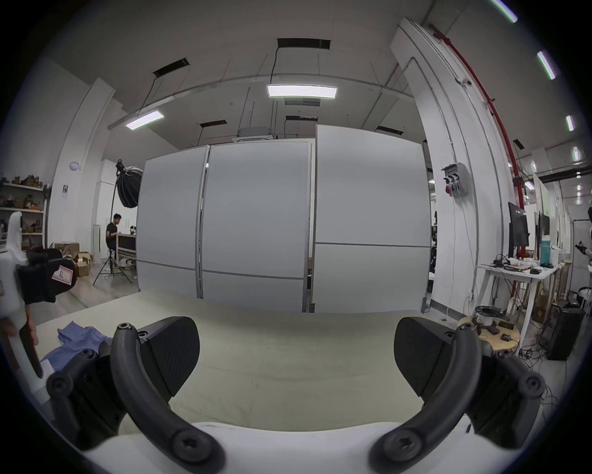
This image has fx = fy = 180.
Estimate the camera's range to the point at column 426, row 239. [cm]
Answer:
140.7cm
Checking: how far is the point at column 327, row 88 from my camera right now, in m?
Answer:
2.285m
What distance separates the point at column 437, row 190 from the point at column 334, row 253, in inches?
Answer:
75.7in
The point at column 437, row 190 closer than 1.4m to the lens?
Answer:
no
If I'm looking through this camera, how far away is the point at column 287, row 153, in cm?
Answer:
145.6cm
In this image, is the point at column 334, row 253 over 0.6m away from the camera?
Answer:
yes
